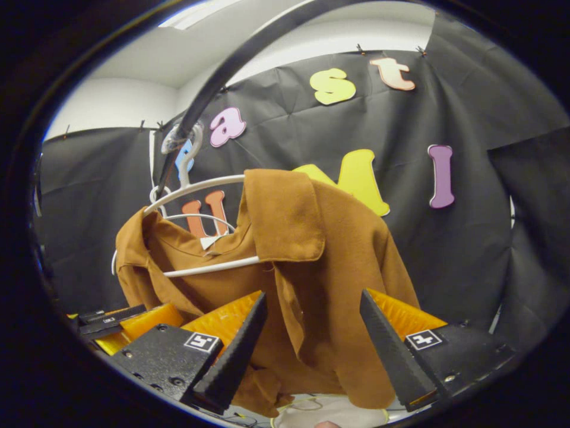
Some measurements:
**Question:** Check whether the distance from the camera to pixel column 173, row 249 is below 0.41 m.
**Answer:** Yes

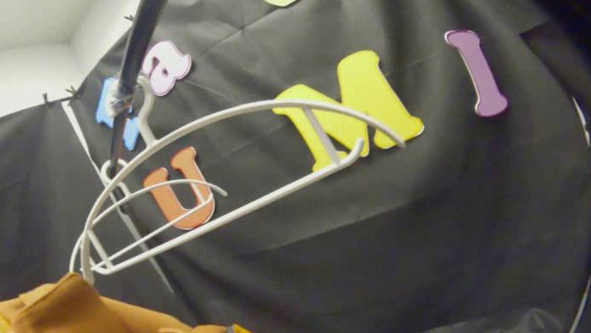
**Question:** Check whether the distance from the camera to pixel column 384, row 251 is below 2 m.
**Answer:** Yes

